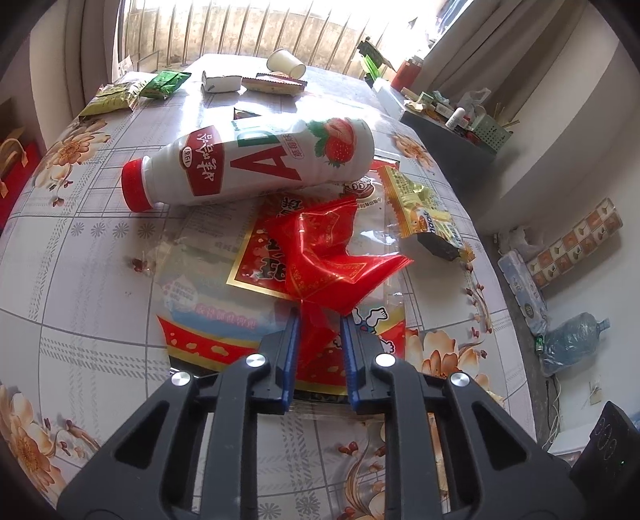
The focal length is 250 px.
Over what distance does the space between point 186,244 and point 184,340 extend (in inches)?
2.75

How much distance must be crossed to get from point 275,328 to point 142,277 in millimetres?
97

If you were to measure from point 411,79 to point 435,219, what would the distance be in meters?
0.94

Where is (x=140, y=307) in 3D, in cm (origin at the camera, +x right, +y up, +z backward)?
(-11.5, -3.3, -12.2)

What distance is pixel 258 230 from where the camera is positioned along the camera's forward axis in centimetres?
17.8

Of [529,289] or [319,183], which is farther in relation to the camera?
[529,289]

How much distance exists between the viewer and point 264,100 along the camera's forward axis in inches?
11.81

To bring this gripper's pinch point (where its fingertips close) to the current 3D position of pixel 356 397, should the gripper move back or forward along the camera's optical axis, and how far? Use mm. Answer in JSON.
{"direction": "back", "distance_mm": 65}

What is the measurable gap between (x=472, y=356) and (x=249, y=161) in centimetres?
24.1

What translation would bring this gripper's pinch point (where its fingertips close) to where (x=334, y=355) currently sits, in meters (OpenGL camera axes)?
(0.007, -0.023, -0.003)

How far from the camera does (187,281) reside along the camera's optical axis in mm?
143

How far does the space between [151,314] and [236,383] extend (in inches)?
3.94

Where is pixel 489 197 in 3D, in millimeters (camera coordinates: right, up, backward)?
(868, 301, -1045)

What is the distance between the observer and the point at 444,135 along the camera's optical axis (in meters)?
0.77

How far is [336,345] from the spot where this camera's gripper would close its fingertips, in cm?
2.0

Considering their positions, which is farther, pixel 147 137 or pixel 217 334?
pixel 147 137

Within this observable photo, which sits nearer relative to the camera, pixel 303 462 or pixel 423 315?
pixel 303 462

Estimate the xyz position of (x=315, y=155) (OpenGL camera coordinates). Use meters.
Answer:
(-0.005, 0.069, -0.160)

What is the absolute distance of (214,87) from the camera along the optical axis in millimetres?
267

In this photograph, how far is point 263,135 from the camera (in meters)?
0.14

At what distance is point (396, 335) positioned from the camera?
153 millimetres

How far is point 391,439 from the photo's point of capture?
48mm

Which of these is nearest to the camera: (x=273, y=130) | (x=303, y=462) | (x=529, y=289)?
(x=303, y=462)

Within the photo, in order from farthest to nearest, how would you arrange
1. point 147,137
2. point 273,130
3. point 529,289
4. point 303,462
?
point 529,289 → point 147,137 → point 273,130 → point 303,462

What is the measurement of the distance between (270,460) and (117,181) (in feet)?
0.82

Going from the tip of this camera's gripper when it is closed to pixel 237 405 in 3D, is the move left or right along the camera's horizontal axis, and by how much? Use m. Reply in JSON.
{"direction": "left", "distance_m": 0.023}

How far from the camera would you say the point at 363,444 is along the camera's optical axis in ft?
0.40
